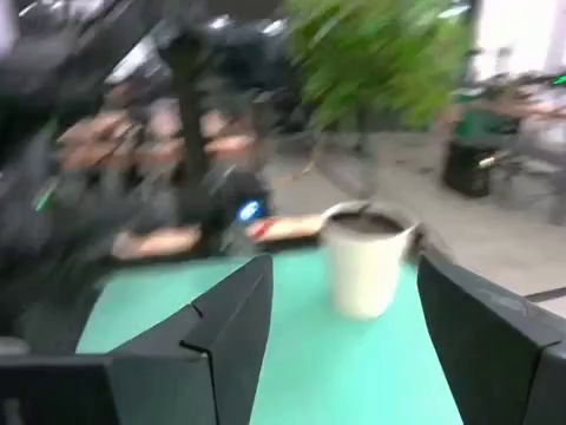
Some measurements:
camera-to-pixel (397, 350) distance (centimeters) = 50.1
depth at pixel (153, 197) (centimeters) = 30.5
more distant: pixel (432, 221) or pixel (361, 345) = pixel (432, 221)
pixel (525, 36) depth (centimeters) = 378.6
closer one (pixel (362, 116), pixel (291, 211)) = pixel (362, 116)
